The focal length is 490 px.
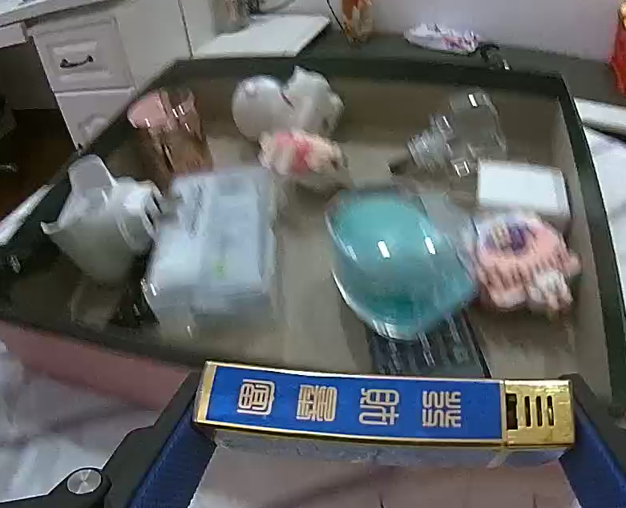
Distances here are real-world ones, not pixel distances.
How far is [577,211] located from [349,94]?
175mm

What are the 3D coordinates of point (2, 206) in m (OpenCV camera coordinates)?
(-1.227, -0.180, 1.654)

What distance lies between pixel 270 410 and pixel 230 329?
139mm

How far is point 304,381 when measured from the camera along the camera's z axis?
0.329 feet

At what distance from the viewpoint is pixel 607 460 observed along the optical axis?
71mm

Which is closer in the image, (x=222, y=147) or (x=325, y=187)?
(x=325, y=187)

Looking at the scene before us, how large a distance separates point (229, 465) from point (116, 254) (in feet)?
0.39

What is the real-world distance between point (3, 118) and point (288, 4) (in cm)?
128.9

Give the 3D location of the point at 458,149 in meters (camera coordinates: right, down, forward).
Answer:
(0.085, -0.062, 0.277)

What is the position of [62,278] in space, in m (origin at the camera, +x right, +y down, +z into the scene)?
(-0.141, 0.013, 0.252)

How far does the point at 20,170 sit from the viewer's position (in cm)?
181.9

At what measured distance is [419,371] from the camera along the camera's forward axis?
183mm

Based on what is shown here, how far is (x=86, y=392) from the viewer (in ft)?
0.71

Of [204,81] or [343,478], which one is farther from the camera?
[204,81]

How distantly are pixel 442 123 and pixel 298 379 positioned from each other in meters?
0.22

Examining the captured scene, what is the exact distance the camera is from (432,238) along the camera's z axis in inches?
7.65

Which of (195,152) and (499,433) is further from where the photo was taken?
(195,152)

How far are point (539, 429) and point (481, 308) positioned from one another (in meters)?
0.14

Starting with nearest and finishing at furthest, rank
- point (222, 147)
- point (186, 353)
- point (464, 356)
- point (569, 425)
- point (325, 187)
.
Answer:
point (569, 425), point (186, 353), point (464, 356), point (325, 187), point (222, 147)

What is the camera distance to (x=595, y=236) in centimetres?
18.8

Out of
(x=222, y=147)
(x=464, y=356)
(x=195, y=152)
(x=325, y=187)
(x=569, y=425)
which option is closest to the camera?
(x=569, y=425)

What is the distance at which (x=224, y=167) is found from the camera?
33.0 centimetres

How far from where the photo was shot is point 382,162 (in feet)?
1.02
